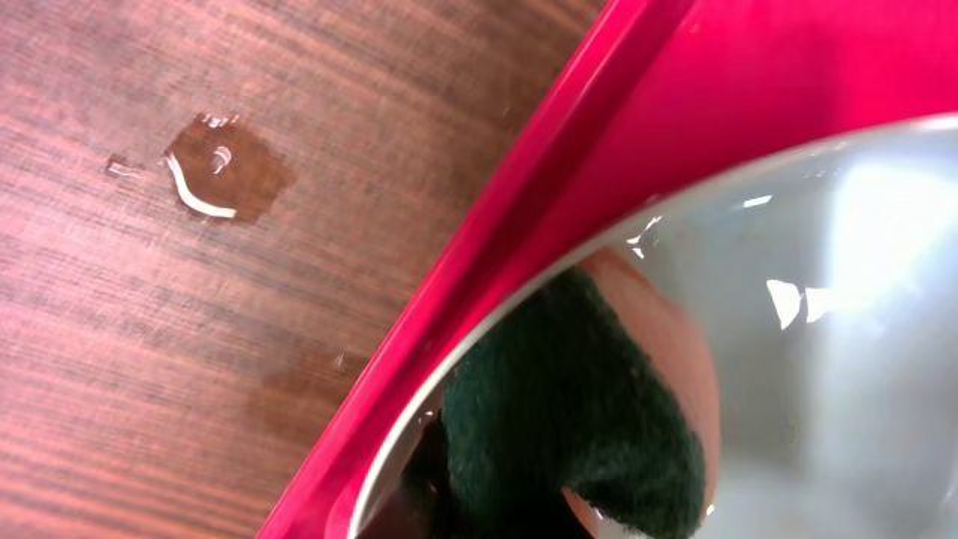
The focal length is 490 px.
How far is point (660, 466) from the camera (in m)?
0.075
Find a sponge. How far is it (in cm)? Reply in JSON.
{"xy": [563, 418], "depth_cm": 7.0}
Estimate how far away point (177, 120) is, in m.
0.077
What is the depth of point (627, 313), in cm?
7.8
